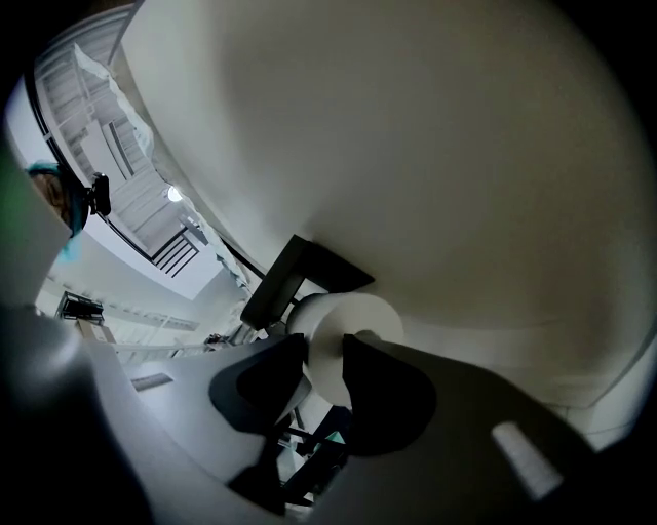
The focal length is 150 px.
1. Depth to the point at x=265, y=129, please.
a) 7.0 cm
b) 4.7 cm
a
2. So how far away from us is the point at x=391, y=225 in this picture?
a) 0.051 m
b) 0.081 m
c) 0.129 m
b
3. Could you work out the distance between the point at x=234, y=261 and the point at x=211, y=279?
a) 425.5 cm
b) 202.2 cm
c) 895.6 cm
b
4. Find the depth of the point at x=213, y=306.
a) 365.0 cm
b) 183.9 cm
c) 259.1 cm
c
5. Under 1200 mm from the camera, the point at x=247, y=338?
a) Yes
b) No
b
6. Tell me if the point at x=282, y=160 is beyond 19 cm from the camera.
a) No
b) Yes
a
